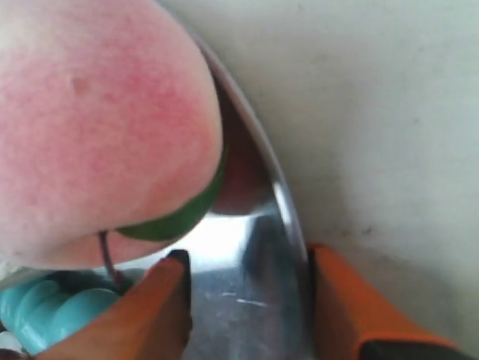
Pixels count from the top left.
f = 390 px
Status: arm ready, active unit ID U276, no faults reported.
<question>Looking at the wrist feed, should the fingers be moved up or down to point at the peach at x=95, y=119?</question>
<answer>up</answer>
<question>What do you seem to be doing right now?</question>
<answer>I seem to be gripping the rim of a shiny metal dish that holds a few items.</answer>
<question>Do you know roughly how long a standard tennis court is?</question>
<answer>About 23.8 metres (78 feet).</answer>
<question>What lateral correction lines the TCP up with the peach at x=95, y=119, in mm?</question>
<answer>31 mm left</answer>
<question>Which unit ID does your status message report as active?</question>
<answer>The active unit ID is U276.</answer>
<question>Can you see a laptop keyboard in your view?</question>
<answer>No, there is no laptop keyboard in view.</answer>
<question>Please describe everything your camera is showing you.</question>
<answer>A shiny metal dish sits on a pale surface, holding a pink and cream peach with a green leaf and a brown stem. A glossy teal object with rounded bumps lies beside it. My orange and black gripper fingers are at the bottom, on either side of the dish's rim.</answer>
